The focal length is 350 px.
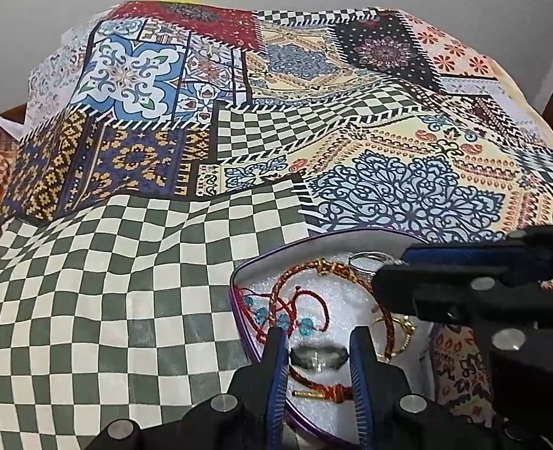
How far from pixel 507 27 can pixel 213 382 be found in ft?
6.392

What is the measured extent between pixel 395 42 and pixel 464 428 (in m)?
0.637

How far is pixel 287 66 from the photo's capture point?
1.554 feet

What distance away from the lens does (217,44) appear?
0.445 m

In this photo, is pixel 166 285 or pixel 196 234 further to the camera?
pixel 196 234

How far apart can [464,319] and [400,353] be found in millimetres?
55

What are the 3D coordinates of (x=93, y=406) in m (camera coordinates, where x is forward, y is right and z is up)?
(0.125, -0.086, -0.079)

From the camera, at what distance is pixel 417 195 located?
0.208 m

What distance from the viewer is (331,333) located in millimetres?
140

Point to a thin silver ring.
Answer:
[318,358]

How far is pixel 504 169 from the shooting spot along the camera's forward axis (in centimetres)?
21.0

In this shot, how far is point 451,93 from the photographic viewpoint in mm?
473

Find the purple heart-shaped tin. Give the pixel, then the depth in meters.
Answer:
(247,277), 0.148 meters

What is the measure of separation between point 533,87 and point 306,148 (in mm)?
2162

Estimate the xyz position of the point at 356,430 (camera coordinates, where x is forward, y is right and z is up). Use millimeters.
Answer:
(110, 28, -77)

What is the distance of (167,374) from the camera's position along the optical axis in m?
0.146

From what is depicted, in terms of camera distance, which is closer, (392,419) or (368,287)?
(392,419)

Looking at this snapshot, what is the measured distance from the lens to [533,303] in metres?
0.060

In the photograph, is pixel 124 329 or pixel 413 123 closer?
pixel 124 329
